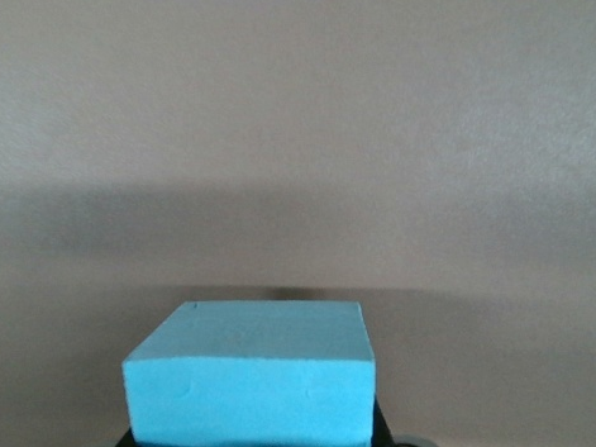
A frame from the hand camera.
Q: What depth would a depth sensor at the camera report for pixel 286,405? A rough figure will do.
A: 11 cm
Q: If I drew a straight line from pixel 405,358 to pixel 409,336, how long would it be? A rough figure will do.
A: 1 cm
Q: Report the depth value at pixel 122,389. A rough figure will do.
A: 23 cm
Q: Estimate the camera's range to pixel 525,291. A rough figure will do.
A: 21 cm
